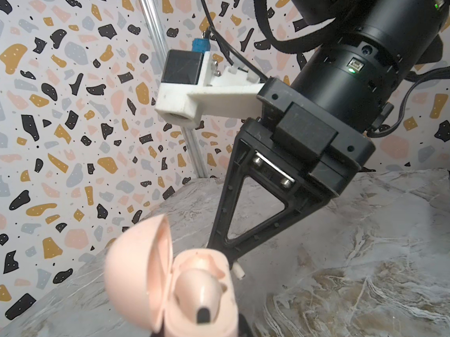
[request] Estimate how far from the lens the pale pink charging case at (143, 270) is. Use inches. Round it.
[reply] approx. 3 inches
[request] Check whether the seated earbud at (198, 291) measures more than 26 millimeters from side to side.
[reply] no
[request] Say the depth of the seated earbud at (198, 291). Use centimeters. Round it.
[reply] approx. 7 centimeters
